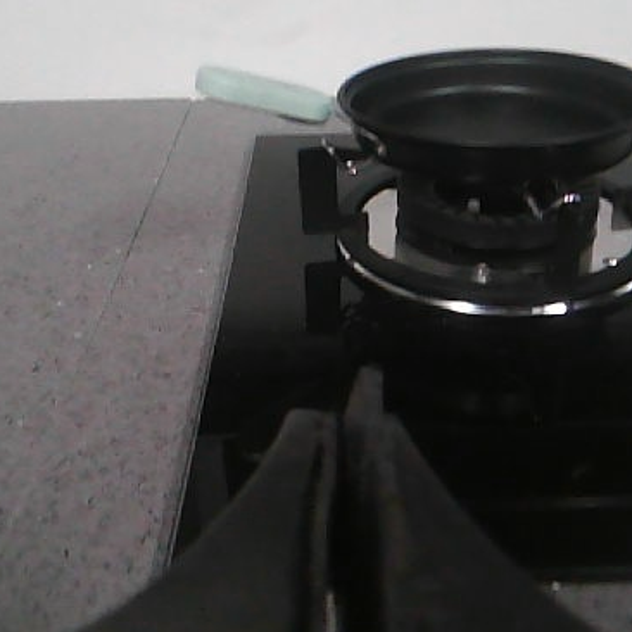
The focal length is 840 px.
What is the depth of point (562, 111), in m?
0.487
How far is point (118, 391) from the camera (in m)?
0.370
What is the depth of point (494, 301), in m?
0.404
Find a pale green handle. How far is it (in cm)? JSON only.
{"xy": [221, 83], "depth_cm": 36.9}
